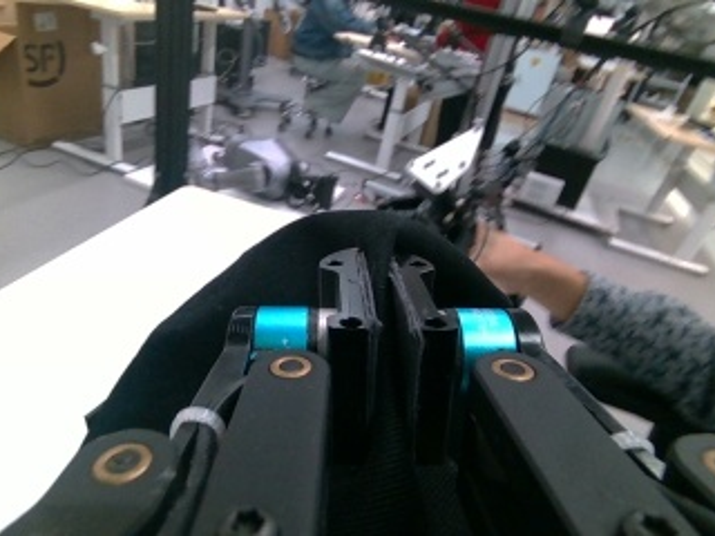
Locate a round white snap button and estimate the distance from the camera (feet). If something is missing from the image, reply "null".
null
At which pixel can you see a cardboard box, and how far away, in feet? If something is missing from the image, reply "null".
(36, 68), 7.2 ft
